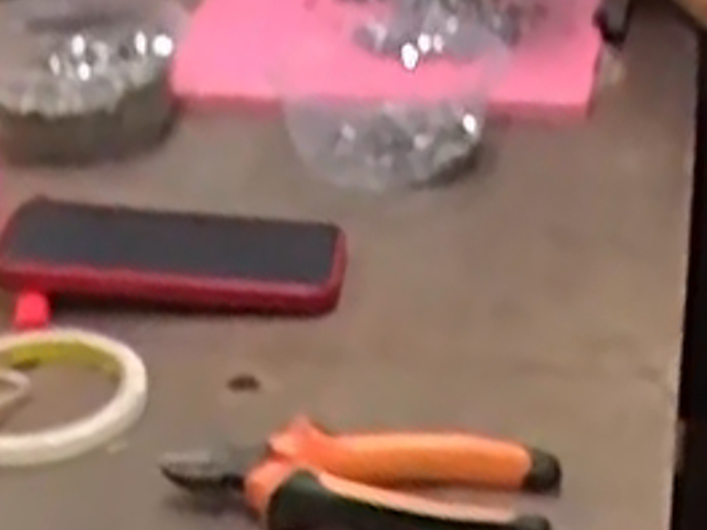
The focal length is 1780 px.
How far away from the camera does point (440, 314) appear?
83.4cm

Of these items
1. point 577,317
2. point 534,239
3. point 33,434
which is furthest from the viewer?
point 534,239

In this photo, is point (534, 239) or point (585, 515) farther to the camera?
point (534, 239)

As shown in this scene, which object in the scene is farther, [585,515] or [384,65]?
[384,65]

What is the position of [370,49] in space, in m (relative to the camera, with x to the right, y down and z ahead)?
(0.011, -0.131, 1.091)

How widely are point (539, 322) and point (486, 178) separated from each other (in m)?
0.168

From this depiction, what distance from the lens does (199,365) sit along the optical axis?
0.796 metres

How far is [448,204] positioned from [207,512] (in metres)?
0.303

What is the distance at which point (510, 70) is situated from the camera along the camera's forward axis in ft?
3.500

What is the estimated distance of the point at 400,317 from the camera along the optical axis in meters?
0.827

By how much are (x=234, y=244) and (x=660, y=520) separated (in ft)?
1.037

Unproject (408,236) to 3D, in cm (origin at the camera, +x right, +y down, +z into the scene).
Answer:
(2.8, -1.4, 91.3)

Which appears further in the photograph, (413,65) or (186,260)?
(413,65)

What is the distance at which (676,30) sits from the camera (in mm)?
1175

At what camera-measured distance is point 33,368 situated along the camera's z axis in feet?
2.639

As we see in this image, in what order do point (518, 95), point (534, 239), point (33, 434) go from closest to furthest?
point (33, 434) < point (534, 239) < point (518, 95)

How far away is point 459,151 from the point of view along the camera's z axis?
96.4cm

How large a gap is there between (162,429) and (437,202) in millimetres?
255

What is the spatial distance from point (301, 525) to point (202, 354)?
0.146 m

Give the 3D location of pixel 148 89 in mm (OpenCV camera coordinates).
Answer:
(-117, -100, 1020)

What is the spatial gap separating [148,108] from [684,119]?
310 mm

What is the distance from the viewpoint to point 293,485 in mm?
674

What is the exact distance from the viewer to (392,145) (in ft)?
3.203
